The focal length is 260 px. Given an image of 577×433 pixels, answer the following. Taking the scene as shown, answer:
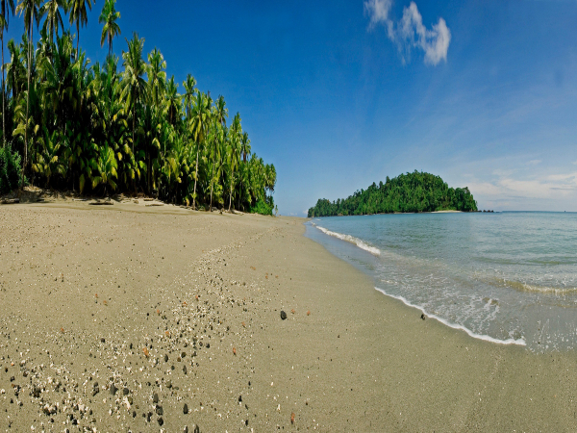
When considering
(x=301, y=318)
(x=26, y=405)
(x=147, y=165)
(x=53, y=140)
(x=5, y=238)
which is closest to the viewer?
(x=26, y=405)

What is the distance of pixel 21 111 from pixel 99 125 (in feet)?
15.9

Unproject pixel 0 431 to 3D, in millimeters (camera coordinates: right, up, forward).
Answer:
(-2479, -1850, 2203)

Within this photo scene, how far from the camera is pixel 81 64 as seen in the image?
2142 cm

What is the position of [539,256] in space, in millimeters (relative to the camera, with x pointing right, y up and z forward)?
(11883, -1886, 12094)

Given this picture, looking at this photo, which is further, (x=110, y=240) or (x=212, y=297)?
(x=110, y=240)

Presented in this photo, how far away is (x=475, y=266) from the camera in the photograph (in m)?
9.91

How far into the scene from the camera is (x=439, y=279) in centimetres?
792

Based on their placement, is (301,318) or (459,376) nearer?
(459,376)

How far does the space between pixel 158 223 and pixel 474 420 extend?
11.0 metres

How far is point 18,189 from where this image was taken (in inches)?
691

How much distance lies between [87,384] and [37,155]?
77.5 feet

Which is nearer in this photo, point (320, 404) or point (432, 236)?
point (320, 404)

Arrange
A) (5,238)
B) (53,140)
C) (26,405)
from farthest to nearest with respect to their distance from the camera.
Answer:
(53,140) > (5,238) > (26,405)

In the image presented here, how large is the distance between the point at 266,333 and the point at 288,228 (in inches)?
830

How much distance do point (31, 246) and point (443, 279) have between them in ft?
35.5

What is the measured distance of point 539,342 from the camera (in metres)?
4.16

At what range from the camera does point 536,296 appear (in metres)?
6.46

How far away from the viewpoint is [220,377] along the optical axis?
9.94 ft

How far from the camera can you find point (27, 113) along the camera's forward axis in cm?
1738

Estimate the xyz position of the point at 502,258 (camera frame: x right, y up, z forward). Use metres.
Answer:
(9.68, -1.89, 11.58)

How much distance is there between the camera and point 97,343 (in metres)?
3.27

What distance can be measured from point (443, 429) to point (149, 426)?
290cm
